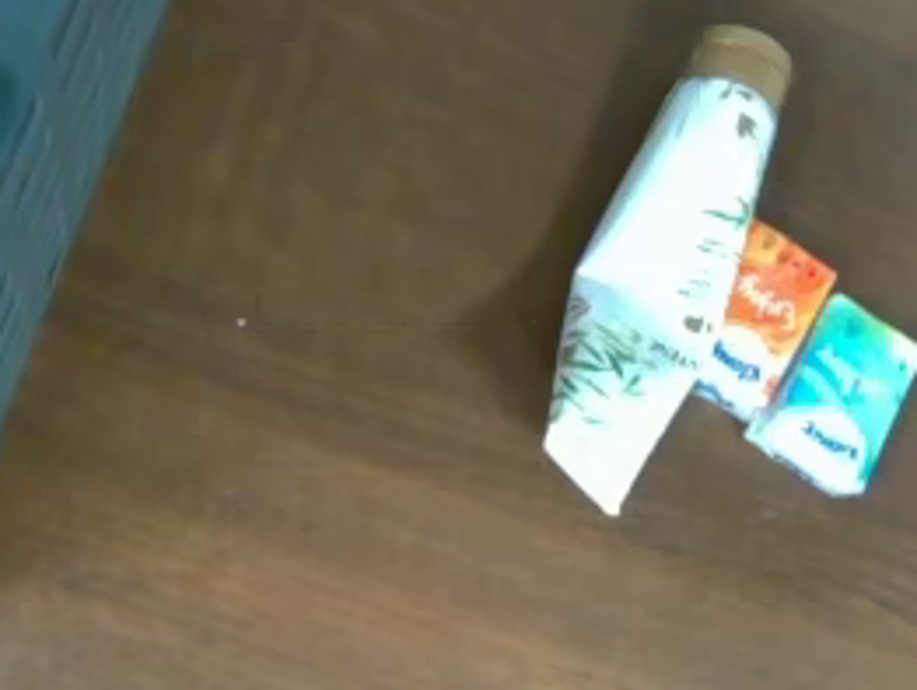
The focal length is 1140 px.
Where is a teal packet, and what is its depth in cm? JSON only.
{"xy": [824, 429], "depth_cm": 48.7}
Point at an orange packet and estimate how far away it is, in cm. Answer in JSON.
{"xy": [778, 292], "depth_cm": 49.4}
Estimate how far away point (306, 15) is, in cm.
49.4
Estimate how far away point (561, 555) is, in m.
0.49
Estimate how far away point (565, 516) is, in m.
0.49
